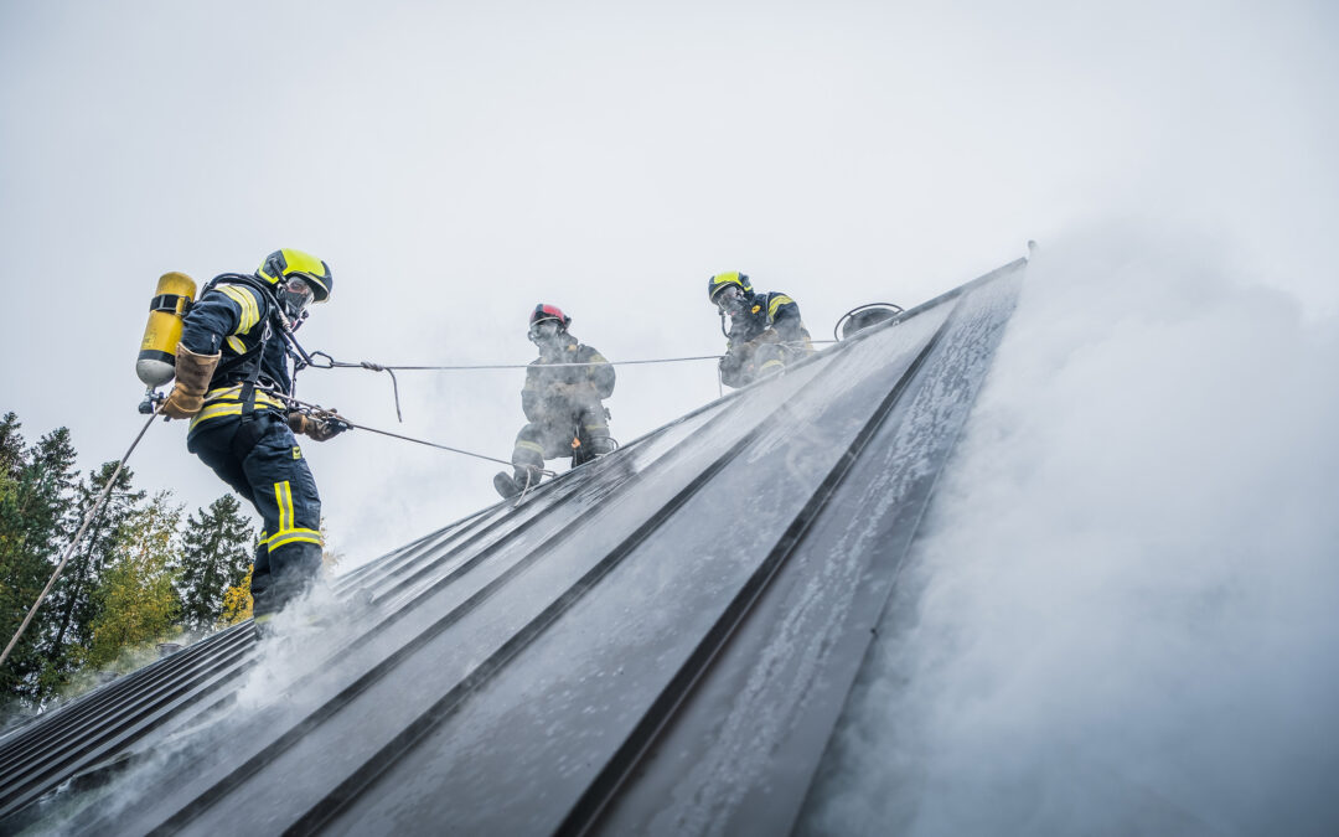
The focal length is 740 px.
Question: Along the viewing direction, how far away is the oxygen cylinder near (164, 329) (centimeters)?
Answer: The depth is 334.8 centimeters.

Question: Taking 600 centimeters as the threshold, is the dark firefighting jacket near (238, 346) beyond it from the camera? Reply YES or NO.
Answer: NO

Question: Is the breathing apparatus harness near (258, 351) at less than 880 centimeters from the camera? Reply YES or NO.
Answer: YES

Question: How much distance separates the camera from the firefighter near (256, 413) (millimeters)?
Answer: Looks like 3508 millimeters.

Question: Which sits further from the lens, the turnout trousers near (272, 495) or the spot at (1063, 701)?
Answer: The turnout trousers near (272, 495) is the farther one.

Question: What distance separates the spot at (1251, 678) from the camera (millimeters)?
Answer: Its depth is about 1250 millimeters.

